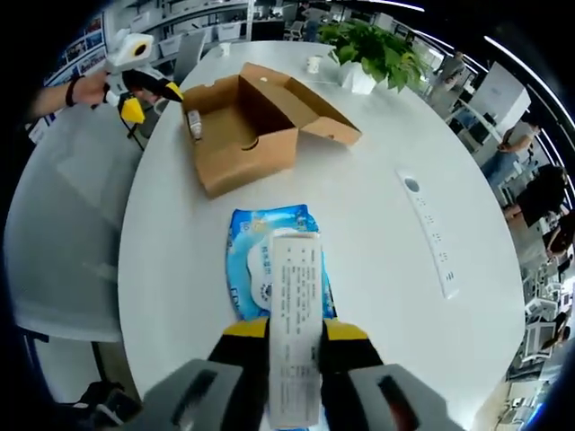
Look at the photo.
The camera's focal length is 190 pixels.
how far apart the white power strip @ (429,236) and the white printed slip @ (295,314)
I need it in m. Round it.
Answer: It comes to 0.35 metres.
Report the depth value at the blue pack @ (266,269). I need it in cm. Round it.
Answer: Maybe 22 centimetres.
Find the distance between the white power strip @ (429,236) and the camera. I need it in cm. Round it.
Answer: Maybe 31 centimetres.
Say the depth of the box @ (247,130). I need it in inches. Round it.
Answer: Approximately 14 inches.
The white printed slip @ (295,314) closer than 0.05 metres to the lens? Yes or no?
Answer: No
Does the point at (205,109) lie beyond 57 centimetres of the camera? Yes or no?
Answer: No
